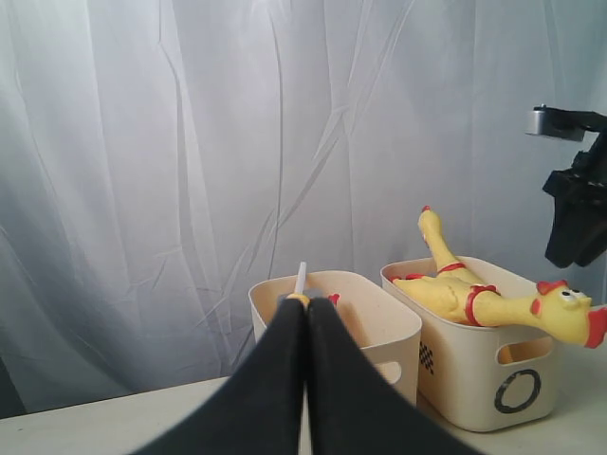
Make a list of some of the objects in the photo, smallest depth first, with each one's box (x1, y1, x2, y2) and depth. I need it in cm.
- beige storage bin: [381, 257, 560, 431]; 52.9 cm
- yellow rubber chicken: [393, 206, 607, 348]; 56.7 cm
- beige storage bin: [249, 271, 421, 404]; 62.3 cm

